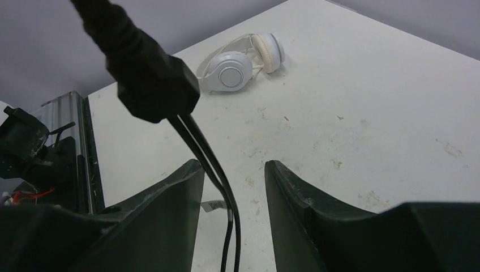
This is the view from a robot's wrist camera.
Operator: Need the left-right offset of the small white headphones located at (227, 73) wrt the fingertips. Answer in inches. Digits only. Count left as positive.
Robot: +0.7
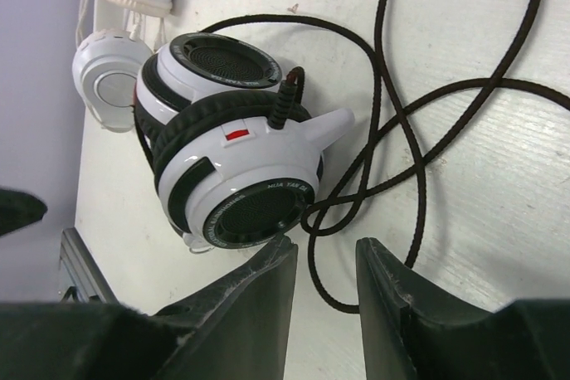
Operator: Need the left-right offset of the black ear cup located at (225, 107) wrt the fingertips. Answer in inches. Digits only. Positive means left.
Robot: +1.9
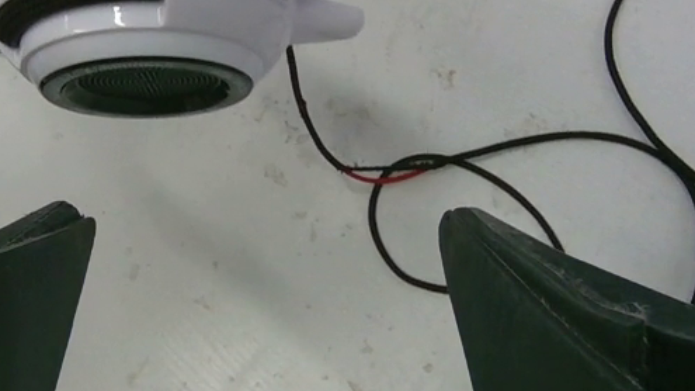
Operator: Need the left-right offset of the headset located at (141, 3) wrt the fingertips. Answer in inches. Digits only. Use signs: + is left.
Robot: +1.3
